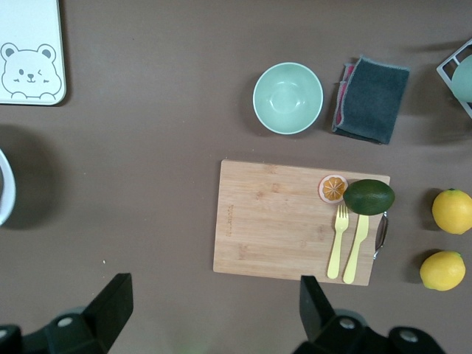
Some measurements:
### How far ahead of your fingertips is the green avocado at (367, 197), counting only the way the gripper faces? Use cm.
The green avocado at (367, 197) is 33.2 centimeters ahead.

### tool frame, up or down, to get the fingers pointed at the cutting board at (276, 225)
The gripper should go down.

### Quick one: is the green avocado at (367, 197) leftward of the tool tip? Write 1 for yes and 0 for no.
0

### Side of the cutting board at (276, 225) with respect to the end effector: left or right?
I'm going with right.

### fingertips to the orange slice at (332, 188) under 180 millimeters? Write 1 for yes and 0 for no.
0

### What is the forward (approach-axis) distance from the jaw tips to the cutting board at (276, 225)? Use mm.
400 millimeters more.

